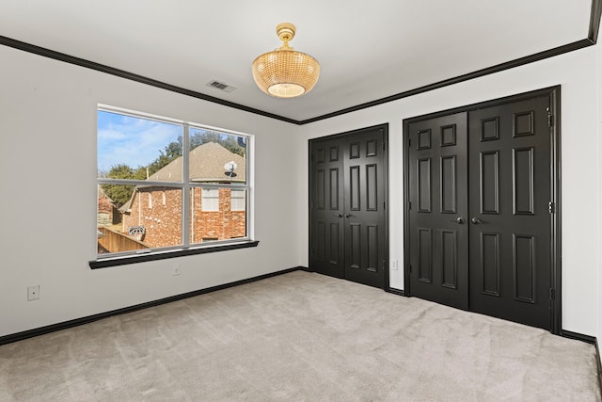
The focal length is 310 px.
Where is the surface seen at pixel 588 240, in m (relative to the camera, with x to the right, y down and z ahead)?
(2.41, 0.33, 2.56)

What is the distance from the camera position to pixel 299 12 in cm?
219

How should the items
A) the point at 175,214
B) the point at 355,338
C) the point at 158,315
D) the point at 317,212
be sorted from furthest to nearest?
the point at 317,212
the point at 175,214
the point at 158,315
the point at 355,338

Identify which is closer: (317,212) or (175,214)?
(175,214)

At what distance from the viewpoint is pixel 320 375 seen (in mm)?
2098

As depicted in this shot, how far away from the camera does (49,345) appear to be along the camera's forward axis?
2.51 m

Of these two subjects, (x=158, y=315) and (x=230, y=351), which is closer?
(x=230, y=351)

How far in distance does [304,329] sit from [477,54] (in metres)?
2.99

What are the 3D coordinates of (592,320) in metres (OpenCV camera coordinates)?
(2.42, 0.99, 2.54)

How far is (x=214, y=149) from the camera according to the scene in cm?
416

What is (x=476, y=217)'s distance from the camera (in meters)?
3.23

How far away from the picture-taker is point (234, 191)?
439cm

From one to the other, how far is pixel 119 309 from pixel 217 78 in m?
2.66

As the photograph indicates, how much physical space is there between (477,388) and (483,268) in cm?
155

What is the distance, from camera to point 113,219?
10.6 ft

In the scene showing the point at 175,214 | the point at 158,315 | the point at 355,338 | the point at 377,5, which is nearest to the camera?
the point at 377,5

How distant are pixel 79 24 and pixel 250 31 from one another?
1.31 metres

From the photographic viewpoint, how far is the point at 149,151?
3.53m

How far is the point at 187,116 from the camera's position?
12.3ft

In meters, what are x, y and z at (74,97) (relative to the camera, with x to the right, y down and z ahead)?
(-2.15, -0.99, 2.91)

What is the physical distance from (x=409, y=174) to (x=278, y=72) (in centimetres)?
231

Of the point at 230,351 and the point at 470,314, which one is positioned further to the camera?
the point at 470,314

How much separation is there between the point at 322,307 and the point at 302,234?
74.6 inches
